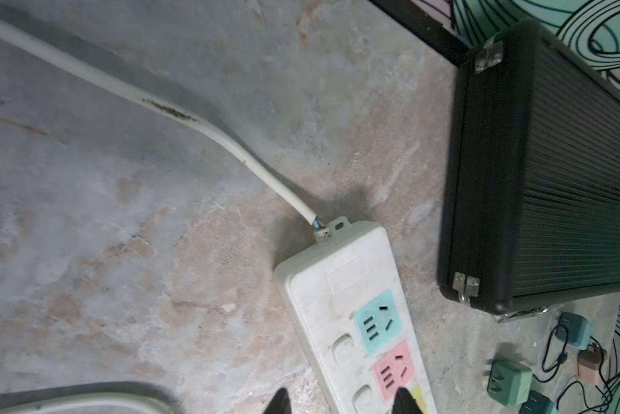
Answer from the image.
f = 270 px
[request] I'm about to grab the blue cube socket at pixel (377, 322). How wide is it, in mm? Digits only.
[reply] 33
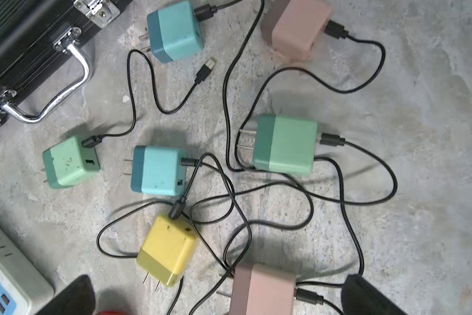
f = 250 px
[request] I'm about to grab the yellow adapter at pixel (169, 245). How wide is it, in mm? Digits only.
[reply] 43
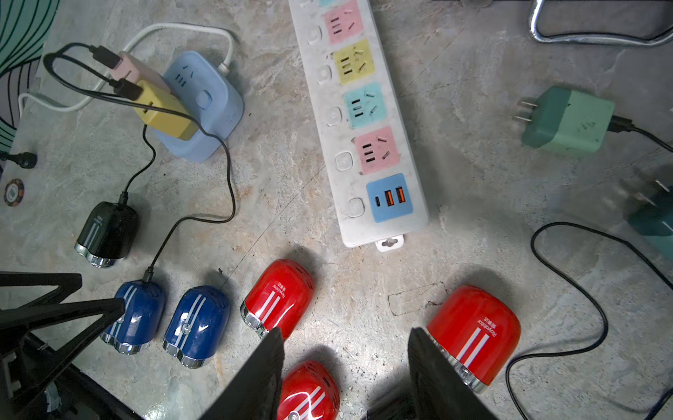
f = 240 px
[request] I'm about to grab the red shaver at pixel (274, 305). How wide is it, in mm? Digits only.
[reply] 54
